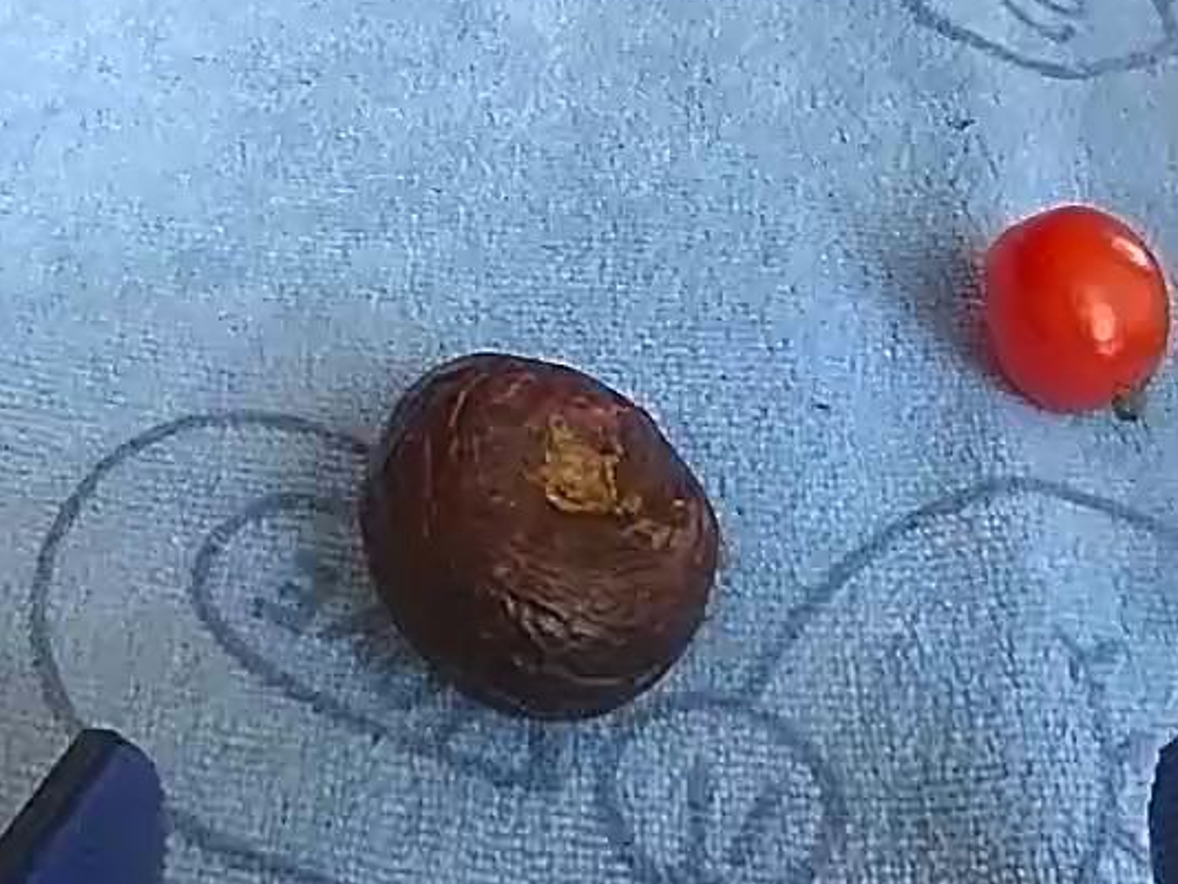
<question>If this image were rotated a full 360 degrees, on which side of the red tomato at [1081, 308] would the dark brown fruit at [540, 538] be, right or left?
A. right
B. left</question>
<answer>B.</answer>
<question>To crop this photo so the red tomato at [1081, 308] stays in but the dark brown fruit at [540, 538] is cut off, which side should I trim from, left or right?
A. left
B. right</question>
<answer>A.</answer>
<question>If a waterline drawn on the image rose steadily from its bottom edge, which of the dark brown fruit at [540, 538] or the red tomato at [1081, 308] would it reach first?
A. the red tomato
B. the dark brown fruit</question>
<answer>B.</answer>
